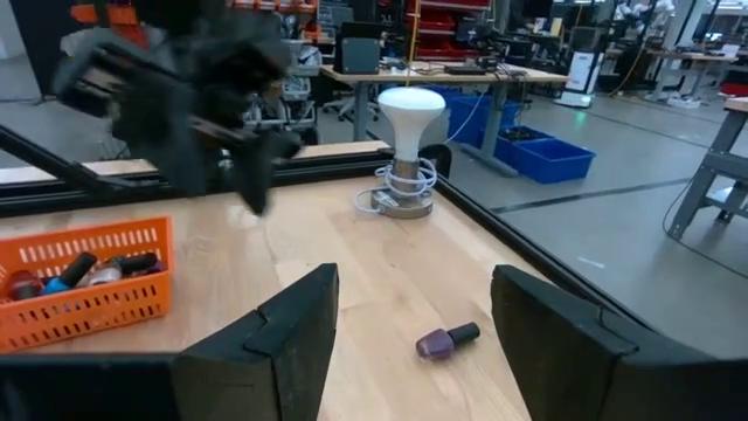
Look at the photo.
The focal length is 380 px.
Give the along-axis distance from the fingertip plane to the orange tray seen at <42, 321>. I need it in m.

0.157 m more.

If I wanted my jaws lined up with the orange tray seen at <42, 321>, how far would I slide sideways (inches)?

From here, 11.1 in left.

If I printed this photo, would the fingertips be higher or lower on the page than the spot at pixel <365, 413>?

In the photo, the fingertips appear higher than the spot at pixel <365, 413>.

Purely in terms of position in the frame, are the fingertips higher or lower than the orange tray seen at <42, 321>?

The fingertips are higher in the frame.

